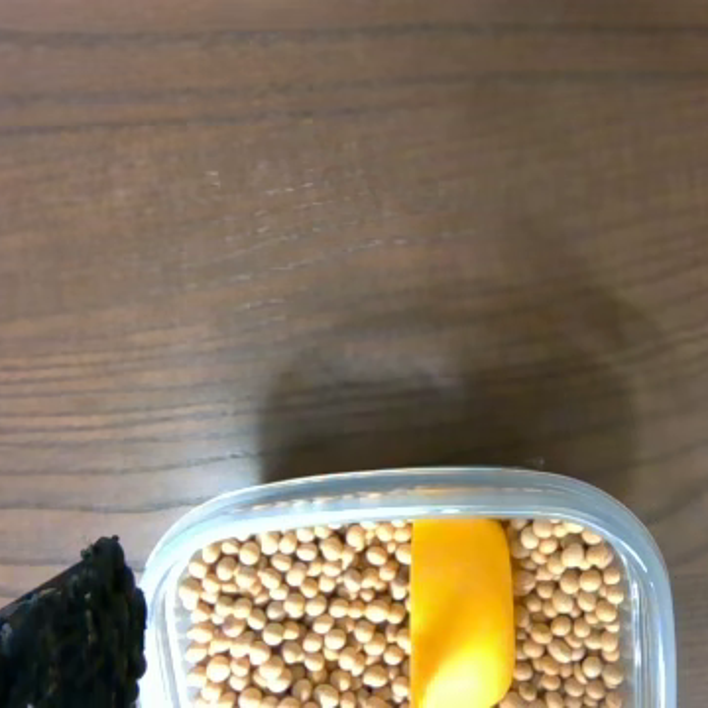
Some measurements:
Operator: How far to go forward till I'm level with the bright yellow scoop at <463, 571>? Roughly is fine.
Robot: About 7 cm.
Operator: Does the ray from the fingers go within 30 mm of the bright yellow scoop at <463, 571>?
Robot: No.
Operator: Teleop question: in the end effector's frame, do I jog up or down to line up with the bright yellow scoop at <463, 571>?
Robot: Down.
